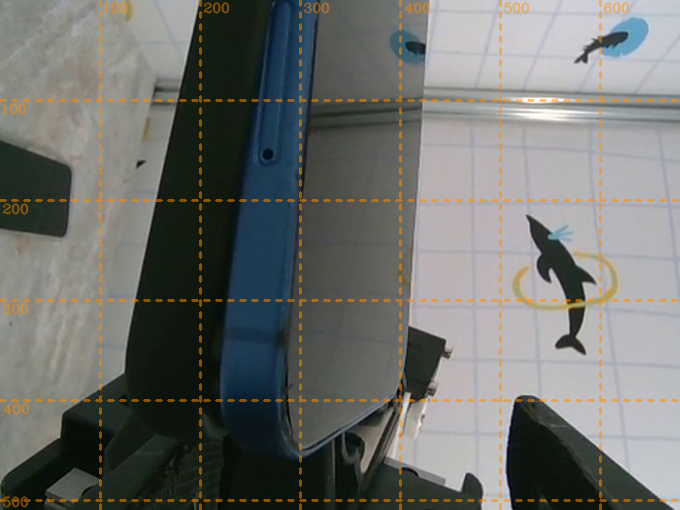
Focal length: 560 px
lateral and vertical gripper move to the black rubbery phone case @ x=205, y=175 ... Left: 1.8 centimeters / up: 5.0 centimeters
